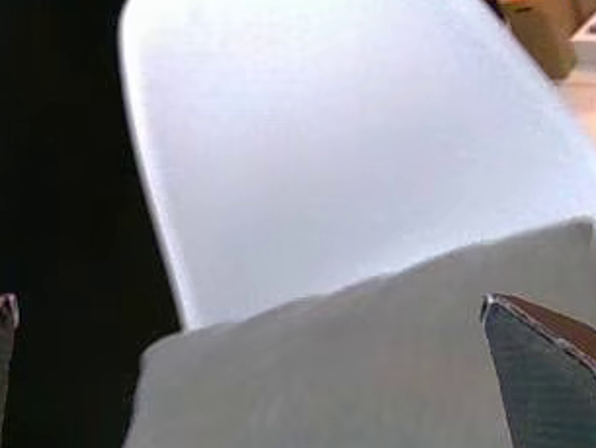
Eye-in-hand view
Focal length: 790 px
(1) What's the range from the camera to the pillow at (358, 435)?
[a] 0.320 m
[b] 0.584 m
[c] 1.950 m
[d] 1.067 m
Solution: b
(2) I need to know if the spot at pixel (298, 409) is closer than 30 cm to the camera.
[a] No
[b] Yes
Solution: a
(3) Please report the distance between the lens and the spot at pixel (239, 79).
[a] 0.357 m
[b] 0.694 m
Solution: b
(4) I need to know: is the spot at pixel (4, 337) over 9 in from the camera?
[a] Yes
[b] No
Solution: b
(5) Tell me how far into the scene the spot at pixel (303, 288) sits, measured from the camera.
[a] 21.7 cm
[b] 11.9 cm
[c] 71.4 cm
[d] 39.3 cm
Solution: c
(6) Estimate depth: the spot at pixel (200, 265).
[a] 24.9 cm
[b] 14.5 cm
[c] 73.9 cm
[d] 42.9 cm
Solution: c
